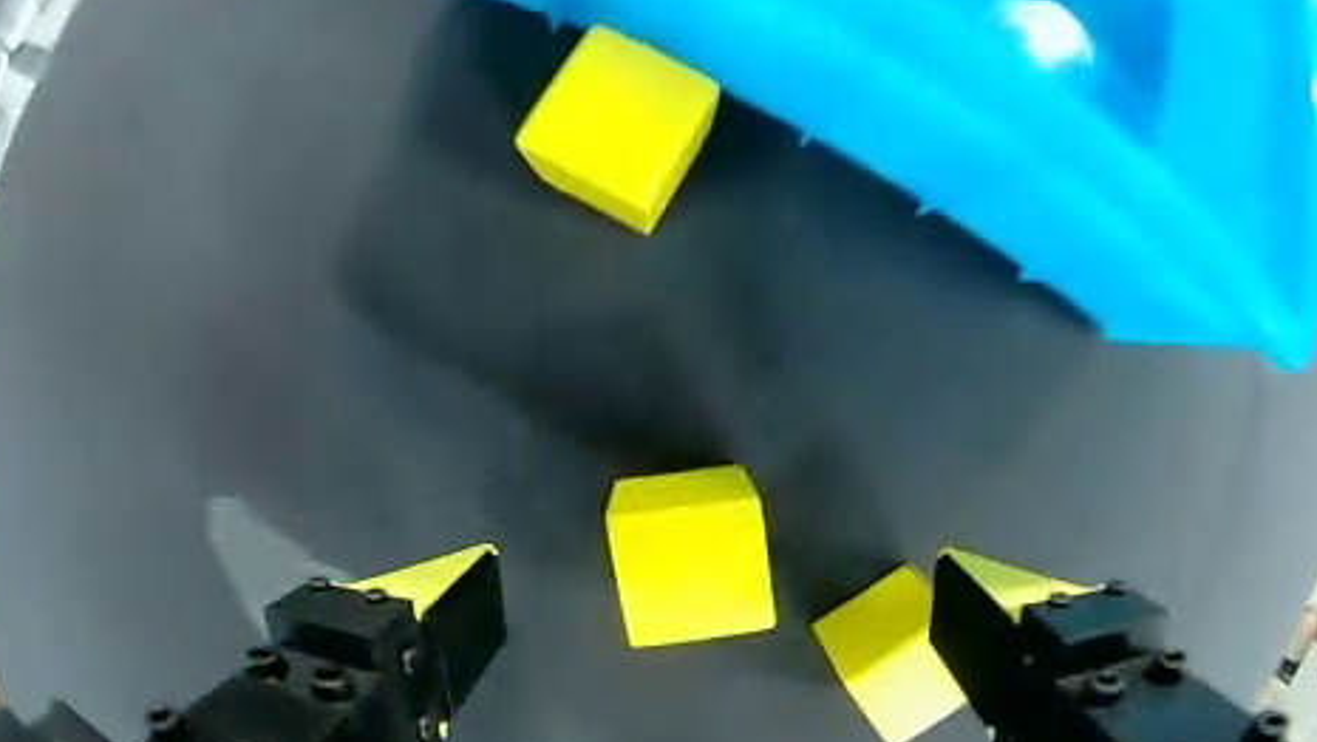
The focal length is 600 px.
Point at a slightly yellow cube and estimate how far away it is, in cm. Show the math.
Position in the image: (683, 533)
Opposite edges: (611, 566), (766, 546)
Size in pixels = √((766 - 611)² + (566 - 546)²) = 156 px
Real size ≈ 3.0 cm
Distance = focal length × real size / size in pixels = 600 × 3.0 / 156 = 11.5 cm
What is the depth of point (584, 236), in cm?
13.7
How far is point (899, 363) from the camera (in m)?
0.145
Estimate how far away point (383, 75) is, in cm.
13.1
